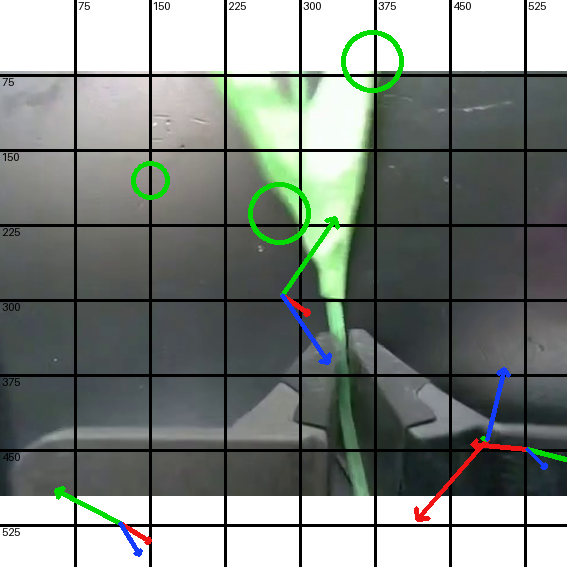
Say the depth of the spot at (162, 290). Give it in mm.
about 122 mm

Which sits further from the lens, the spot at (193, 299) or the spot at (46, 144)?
the spot at (46, 144)

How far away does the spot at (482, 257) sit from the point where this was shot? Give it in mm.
about 95 mm

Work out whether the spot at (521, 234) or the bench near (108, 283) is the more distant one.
the bench near (108, 283)

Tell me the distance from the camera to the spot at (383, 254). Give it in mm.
about 103 mm

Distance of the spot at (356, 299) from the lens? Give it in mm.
about 104 mm

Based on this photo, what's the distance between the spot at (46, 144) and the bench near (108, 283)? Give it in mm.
about 59 mm

